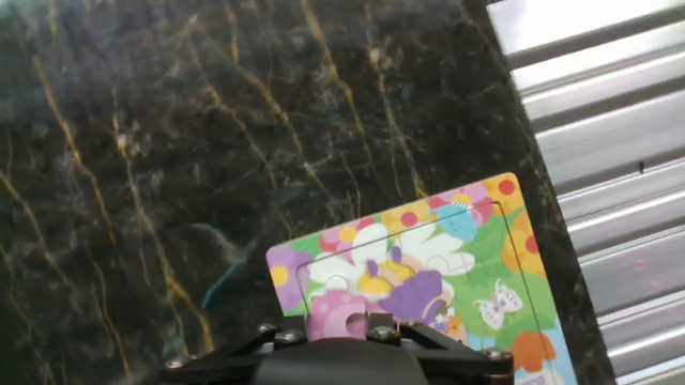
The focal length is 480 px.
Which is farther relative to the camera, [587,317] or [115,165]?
[587,317]

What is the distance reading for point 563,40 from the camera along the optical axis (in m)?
0.283

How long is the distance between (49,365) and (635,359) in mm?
336

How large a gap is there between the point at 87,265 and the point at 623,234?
0.307m

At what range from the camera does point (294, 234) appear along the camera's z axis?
0.272m

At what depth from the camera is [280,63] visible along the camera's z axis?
10.61 inches

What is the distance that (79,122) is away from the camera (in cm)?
26.3

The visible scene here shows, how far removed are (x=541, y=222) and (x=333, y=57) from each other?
153 mm

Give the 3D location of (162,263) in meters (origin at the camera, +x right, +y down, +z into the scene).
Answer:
(-0.101, 0.042, 0.267)

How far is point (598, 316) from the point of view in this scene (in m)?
0.288

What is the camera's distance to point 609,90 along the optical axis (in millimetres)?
286

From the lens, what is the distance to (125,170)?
10.41 inches

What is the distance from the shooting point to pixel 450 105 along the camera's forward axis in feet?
0.906

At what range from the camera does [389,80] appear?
274 mm

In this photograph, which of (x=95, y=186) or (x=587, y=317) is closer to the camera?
(x=95, y=186)

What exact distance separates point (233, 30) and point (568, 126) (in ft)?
0.655

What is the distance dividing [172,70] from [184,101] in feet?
0.059

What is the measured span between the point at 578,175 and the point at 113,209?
10.42 inches

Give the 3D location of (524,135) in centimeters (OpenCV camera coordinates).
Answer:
(10.4, -3.0, 28.0)

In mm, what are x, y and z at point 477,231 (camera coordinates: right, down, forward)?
(75, 25, 274)

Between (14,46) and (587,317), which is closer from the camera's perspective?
(14,46)
